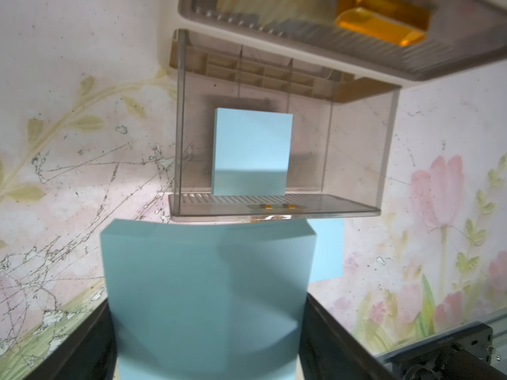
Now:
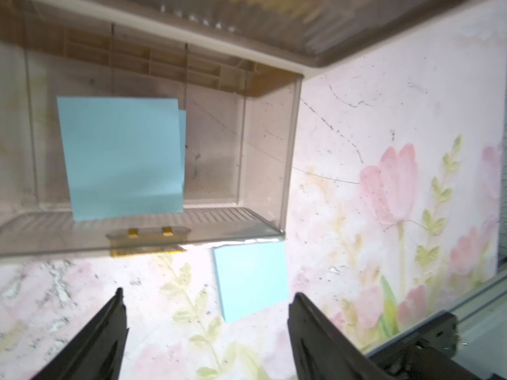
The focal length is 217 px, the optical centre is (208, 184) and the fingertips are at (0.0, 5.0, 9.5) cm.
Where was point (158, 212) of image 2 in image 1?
[269, 195]
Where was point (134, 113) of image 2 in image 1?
[262, 122]
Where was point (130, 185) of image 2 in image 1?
[253, 171]
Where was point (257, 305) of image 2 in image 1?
[316, 277]
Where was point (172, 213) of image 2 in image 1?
[280, 195]
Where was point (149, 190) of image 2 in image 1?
[265, 178]
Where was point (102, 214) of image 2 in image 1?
[232, 193]
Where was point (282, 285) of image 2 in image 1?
[338, 264]
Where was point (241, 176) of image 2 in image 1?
[326, 168]
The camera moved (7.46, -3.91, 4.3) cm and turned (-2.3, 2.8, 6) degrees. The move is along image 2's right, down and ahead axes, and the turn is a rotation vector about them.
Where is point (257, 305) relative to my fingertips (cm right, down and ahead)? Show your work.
Same point in image 1: (316, 277)
Lens distortion: small
Corrected for the turn = (316, 277) rotated by (2.3, -2.8, -6) degrees = (310, 254)
Parallax in x = 310 - 257 = 53 px
Pixels from centre = 310 - 208 = 102 px
Depth = (focal length * move right - pixels from centre * move ahead) / parallax = (217 * 7.46 - 102 * 4.3) / 53 = (1618.82 - 438.6) / 53 = 1180.22 / 53 = 22.3 cm
Right of the camera ~ 5.1 cm
Down from the camera ~ 11.7 cm
From the fingertips = (right, down, depth) - fingertips = (5.1, 11.7, 22.3) - (0.0, 5.0, 9.5) = (5.1, 6.7, 12.8) cm
If I closed now, would that point be between the fingertips? no
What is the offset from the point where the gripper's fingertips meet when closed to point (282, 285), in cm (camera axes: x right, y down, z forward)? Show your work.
Same point in image 1: (338, 264)
Lens distortion: small
Corrected for the turn = (338, 264) rotated by (2.3, -2.8, -6) degrees = (329, 239)
Parallax in x = 329 - 282 = 47 px
Pixels from centre = 329 - 208 = 121 px
Depth = (focal length * move right - pixels from centre * move ahead) / parallax = (217 * 7.46 - 121 * 4.3) / 47 = (1618.82 - 520.3) / 47 = 1098.52 / 47 = 23.4 cm
Right of the camera ~ 8.0 cm
Down from the camera ~ 10.2 cm
From the fingertips = (right, down, depth) - fingertips = (8.0, 10.2, 23.4) - (0.0, 5.0, 9.5) = (8.0, 5.2, 13.9) cm
If I closed now, would that point be between the fingertips? no
